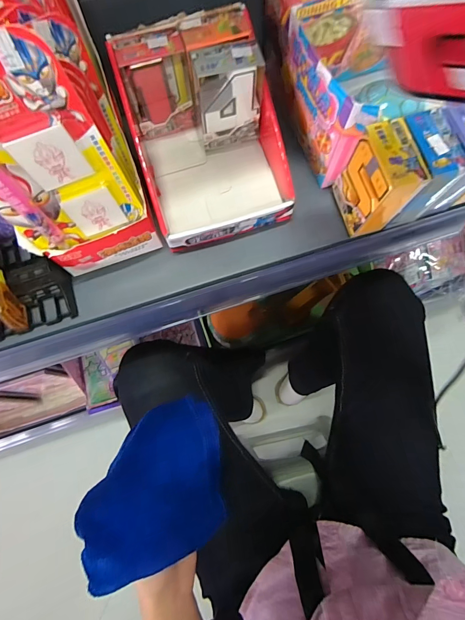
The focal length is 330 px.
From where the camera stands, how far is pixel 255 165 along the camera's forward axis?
43.3 cm

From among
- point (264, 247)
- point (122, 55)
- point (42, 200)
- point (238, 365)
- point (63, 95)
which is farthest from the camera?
point (238, 365)

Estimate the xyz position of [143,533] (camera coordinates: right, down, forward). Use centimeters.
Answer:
(-9.0, 22.6, 33.2)

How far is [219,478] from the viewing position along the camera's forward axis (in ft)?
1.37

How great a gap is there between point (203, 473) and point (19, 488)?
1748mm

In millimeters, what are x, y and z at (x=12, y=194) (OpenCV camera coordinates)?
(-182, -95, 272)

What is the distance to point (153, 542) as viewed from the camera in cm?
33.0

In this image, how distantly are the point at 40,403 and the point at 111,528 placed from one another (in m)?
0.62

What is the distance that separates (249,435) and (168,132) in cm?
76.1

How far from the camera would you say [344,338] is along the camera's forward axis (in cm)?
55.1

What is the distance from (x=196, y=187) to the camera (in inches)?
17.06

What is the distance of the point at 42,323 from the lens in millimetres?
391

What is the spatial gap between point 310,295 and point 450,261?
13.56 inches

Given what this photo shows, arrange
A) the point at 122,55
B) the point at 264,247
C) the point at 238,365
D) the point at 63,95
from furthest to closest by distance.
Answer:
the point at 238,365
the point at 264,247
the point at 122,55
the point at 63,95

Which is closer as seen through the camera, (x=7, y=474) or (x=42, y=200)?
(x=42, y=200)

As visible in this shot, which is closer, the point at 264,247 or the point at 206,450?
the point at 206,450

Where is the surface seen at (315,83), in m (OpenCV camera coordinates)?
(0.086, -0.234, 0.341)

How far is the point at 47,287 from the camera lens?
1.325 feet

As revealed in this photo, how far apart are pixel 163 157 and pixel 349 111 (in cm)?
24.1

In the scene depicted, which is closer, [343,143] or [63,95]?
[63,95]

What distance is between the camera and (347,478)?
1.605 feet

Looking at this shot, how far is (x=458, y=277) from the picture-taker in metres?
0.82

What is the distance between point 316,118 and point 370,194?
0.348 feet
